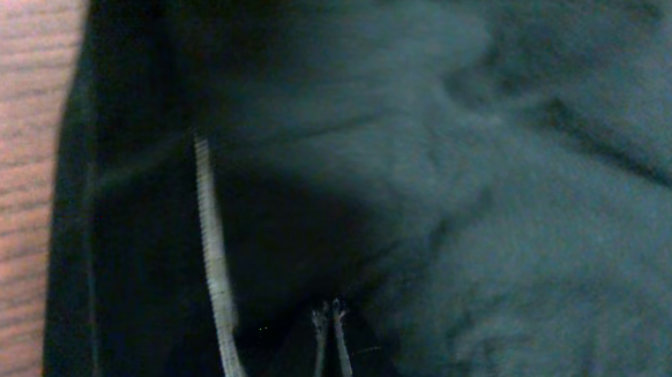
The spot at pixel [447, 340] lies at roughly 10.8 centimeters from the camera.
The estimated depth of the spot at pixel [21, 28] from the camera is 10.3 centimeters.
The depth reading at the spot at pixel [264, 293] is 10.0 centimeters.
